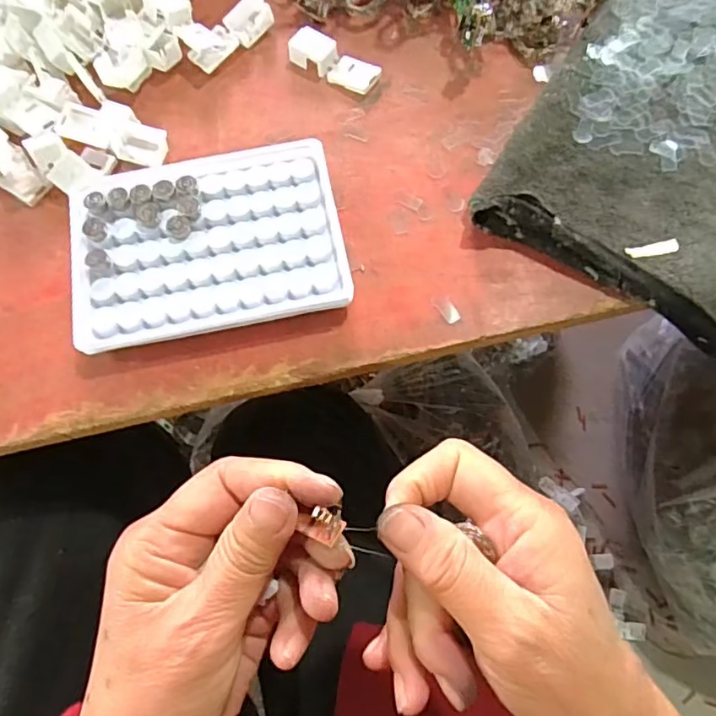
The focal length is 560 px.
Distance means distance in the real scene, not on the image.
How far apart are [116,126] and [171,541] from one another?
0.751 feet

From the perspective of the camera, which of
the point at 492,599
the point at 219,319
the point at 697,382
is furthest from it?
the point at 697,382

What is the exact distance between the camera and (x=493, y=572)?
0.194 meters

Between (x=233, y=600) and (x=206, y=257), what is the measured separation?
0.159m

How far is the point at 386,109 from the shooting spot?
321mm

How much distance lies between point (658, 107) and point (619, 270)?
0.105m

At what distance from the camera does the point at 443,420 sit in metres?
0.540

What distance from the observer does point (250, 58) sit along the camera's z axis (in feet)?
1.101

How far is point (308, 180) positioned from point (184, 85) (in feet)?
0.367

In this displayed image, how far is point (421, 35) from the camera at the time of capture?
33.9cm

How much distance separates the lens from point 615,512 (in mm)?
758

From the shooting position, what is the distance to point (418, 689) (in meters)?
0.199

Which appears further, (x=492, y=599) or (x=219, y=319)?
(x=219, y=319)

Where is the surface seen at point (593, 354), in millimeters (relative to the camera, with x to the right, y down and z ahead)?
(339, -5, 809)

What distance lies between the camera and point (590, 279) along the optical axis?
0.277m

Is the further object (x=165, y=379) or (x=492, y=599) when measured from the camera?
(x=165, y=379)

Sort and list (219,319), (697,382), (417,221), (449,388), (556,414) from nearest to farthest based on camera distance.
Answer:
(219,319), (417,221), (449,388), (697,382), (556,414)

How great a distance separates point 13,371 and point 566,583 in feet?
0.850

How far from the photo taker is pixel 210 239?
0.277 metres

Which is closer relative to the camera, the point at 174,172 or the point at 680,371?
the point at 174,172

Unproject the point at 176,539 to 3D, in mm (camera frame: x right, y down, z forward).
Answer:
(-65, 65, 200)

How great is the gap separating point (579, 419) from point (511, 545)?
65.6cm

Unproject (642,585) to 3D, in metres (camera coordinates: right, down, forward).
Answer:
(0.369, 0.295, 0.731)
